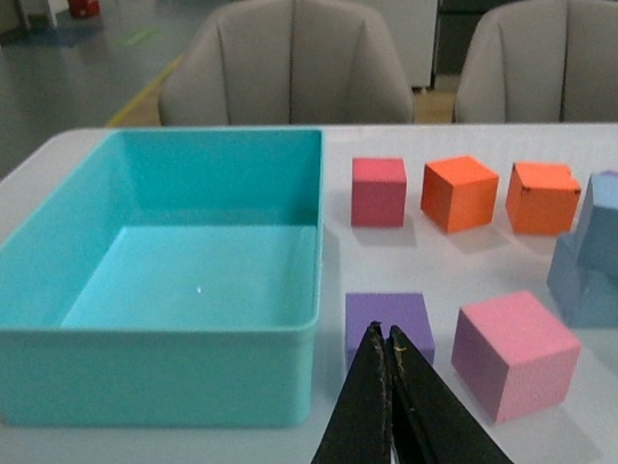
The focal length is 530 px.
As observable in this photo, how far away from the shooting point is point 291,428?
1.233ft

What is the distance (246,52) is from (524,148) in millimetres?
560

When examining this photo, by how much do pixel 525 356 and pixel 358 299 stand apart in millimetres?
119

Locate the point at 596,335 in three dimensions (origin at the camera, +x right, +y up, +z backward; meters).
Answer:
(0.243, -0.088, -0.444)

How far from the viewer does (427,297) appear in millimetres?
494

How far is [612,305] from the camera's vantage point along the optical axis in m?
0.433

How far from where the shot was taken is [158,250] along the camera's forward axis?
1.853 feet

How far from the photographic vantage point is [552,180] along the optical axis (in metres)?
0.554

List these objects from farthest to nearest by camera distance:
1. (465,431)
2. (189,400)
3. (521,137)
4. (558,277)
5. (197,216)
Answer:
(521,137) → (197,216) → (558,277) → (189,400) → (465,431)

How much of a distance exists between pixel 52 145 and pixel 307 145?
45.0 centimetres

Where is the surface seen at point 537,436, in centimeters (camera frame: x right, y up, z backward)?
(15.8, -14.1, -36.6)

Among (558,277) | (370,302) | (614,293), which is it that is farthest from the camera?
(558,277)

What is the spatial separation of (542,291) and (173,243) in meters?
0.378

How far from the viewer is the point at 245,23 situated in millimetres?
1021

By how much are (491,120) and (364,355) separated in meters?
1.003

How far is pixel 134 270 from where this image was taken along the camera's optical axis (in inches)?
21.13

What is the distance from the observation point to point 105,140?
0.555 meters

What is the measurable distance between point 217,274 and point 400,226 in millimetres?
209

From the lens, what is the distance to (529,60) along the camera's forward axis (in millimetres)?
1029

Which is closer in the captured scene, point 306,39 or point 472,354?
point 472,354

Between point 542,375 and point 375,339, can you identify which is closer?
point 375,339

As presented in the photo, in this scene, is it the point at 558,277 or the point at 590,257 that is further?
the point at 558,277

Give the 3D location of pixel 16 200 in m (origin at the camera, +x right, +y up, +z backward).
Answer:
(-0.365, 0.040, -0.666)
